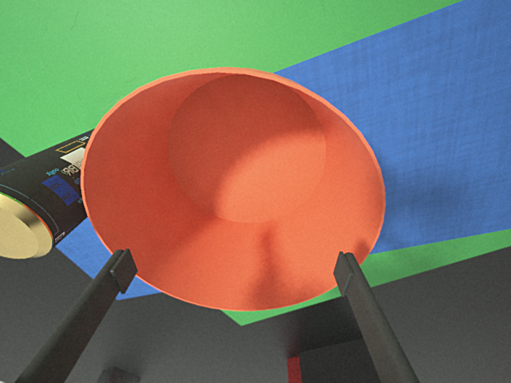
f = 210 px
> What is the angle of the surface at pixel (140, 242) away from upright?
2°.
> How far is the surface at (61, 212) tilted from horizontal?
90°.
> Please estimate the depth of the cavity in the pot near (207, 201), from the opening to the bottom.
0.110m.
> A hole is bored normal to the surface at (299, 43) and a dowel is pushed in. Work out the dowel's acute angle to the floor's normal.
0°.
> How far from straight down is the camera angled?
32°.
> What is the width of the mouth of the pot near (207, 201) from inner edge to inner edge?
0.186m.
